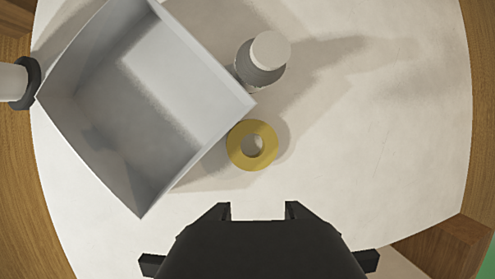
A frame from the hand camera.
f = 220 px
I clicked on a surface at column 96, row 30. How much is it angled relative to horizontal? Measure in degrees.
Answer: 90
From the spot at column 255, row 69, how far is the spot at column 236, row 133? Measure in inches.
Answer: 4.5
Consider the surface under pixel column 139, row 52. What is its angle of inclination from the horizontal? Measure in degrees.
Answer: 0
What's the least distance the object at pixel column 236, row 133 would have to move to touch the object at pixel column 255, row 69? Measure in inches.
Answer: 1.3
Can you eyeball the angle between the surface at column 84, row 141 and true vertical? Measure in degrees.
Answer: 0
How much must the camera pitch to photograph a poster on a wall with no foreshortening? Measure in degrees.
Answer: 80
